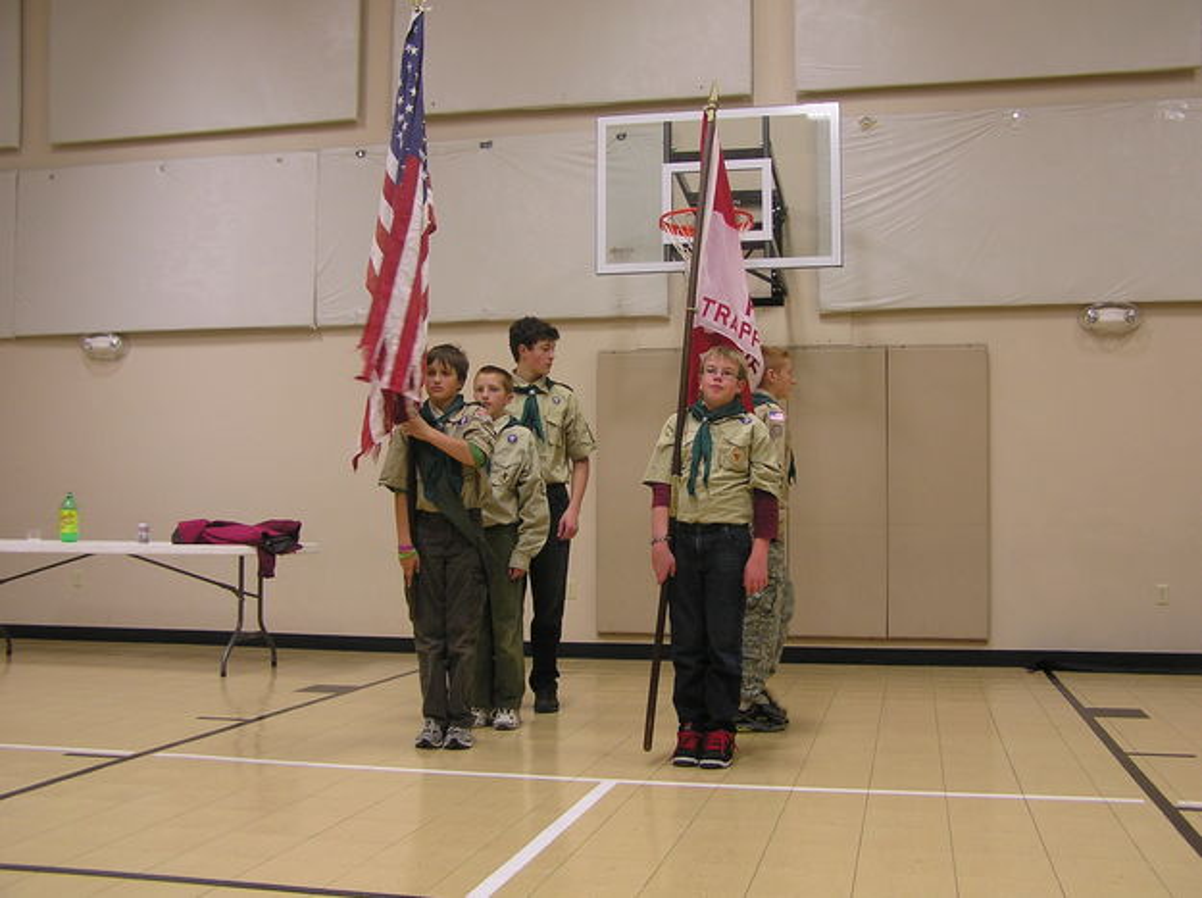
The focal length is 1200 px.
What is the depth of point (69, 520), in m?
7.227
